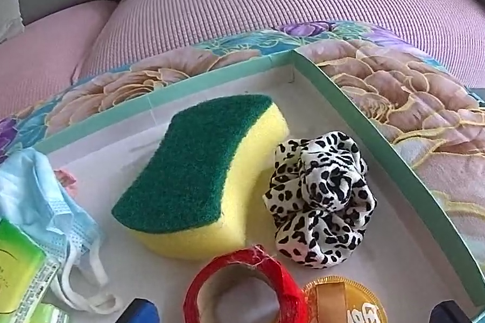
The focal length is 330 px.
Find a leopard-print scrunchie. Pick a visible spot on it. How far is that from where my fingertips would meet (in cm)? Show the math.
Where the fingertips would meet: pixel (293, 297), depth ≈ 12.9 cm
Leopard-print scrunchie: pixel (319, 201), depth ≈ 14.4 cm
Ahead = object depth − fingertip depth = 14.4 − 12.9 = 1.5 cm
Right of the fingertips ≈ 1.1 cm
Down from the fingertips ≈ -3.9 cm
Distance = √(ahead² + right² + down²) = √(1.5² + 1.1² + (-3.9)²) = 4.3 cm
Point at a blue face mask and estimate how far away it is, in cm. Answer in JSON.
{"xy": [23, 191], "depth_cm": 15.7}
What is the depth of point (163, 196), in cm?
15.3
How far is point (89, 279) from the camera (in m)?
0.17
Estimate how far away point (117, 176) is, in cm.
21.5
